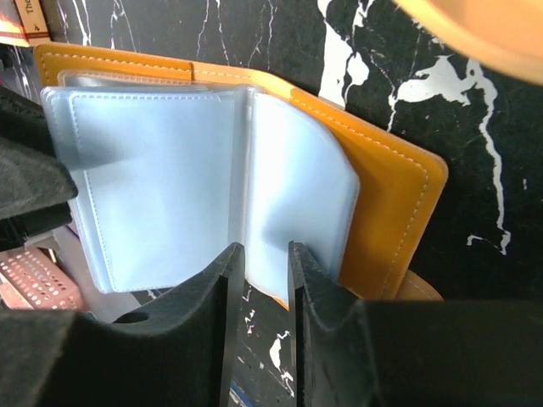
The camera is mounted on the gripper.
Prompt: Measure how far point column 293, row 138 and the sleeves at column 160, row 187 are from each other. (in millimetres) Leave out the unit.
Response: 55

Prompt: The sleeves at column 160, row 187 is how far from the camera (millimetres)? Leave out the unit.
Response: 141

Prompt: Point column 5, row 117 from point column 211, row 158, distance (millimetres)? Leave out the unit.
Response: 69

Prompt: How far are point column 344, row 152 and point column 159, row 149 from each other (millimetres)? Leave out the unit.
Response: 65

